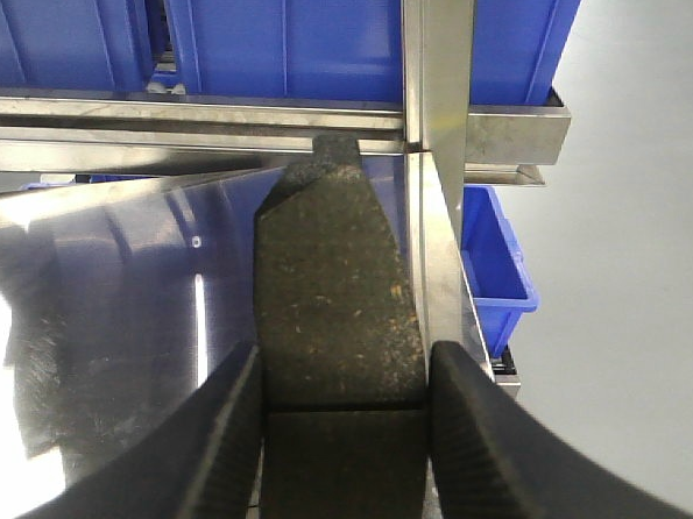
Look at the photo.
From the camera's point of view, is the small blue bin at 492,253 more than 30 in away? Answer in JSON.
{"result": true}
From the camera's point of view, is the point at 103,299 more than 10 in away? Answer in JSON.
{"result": true}
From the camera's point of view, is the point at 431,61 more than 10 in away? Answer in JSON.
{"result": true}
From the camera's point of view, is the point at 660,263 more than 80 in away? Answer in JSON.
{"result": false}
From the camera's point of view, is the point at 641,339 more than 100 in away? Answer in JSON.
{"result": false}
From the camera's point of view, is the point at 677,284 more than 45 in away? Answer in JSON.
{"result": true}
